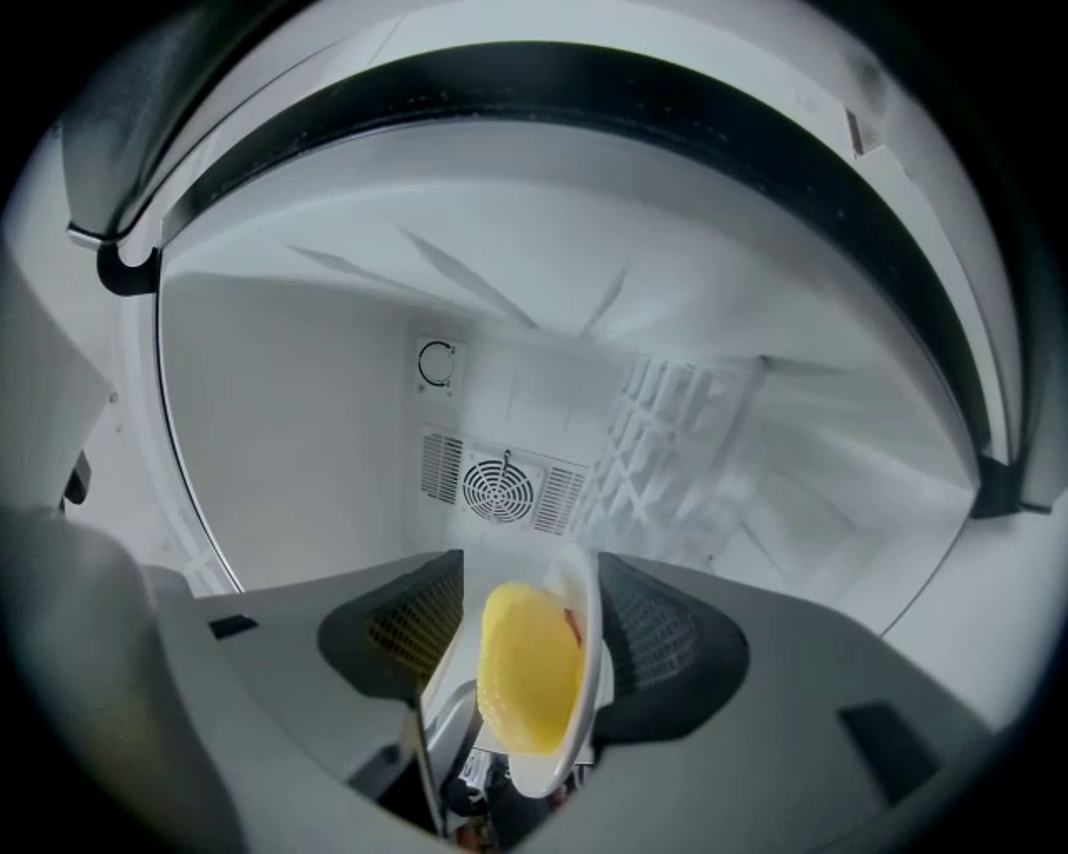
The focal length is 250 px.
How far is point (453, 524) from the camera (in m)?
0.302
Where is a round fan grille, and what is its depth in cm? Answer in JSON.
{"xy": [498, 491], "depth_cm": 27.1}
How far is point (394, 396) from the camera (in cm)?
24.7
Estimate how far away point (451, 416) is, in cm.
25.8
